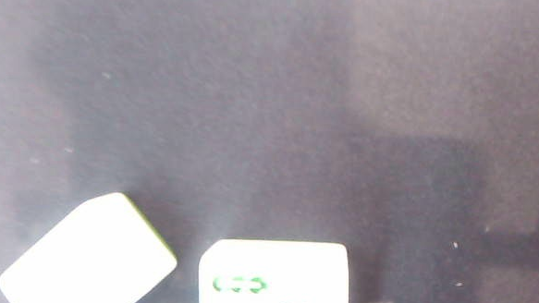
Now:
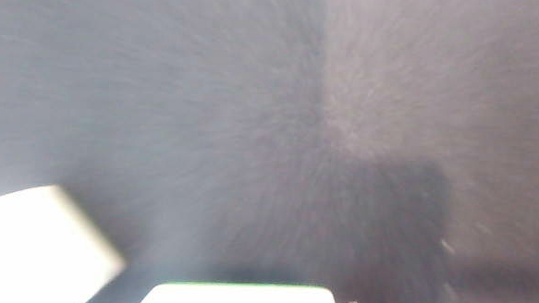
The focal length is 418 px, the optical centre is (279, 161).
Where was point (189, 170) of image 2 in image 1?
[235, 178]
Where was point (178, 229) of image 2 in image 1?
[226, 228]
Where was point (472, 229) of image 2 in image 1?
[478, 230]
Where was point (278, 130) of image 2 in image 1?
[309, 145]
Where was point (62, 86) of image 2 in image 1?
[134, 111]
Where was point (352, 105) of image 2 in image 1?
[371, 124]
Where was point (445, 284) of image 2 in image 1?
[454, 278]
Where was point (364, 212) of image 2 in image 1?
[383, 214]
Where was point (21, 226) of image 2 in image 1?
[105, 223]
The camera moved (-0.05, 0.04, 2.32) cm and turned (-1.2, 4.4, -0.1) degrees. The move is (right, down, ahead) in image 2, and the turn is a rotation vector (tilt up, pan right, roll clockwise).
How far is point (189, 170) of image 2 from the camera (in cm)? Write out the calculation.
Match in image 1: (235, 178)
Lens distortion: small
Corrected for the turn = (235, 178) rotated by (1.2, -4.4, 0.1) degrees = (202, 169)
Shift in x = 202 - 189 = 13 px
Pixels from centre = 202 - 279 = -77 px
Depth = (focal length × move right - pixels from centre × move ahead) / shift = (418 × (-0.05) - (-77) × 2.32) / 13 = (-20.9 - (-178.64)) / 13 = 157.74 / 13 = 12.1 cm
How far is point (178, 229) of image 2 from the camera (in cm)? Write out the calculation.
Match in image 1: (226, 228)
Lens distortion: small
Corrected for the turn = (226, 228) rotated by (1.2, -4.4, 0.1) degrees = (193, 220)
Shift in x = 193 - 178 = 15 px
Pixels from centre = 193 - 279 = -86 px
Depth = (focal length × move right - pixels from centre × move ahead) / shift = (418 × (-0.05) - (-86) × 2.32) / 15 = (-20.9 - (-199.52)) / 15 = 178.62 / 15 = 11.9 cm
